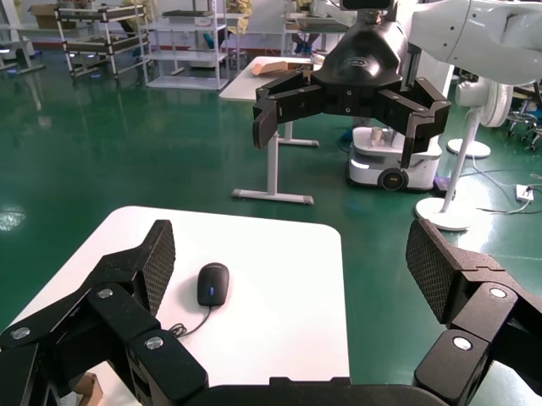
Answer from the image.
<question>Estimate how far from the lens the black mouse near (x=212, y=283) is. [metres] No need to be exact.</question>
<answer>Looks like 0.7 m.</answer>
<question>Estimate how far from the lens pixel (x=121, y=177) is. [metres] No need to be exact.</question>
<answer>Looks like 2.9 m.</answer>
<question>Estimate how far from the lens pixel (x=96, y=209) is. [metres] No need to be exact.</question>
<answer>Looks like 2.5 m.</answer>
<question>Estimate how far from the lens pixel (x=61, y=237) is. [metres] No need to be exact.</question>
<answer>Looks like 2.3 m.</answer>
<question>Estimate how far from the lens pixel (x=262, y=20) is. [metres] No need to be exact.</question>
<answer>Looks like 5.0 m.</answer>
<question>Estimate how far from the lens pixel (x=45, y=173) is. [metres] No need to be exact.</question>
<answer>Looks like 2.9 m.</answer>
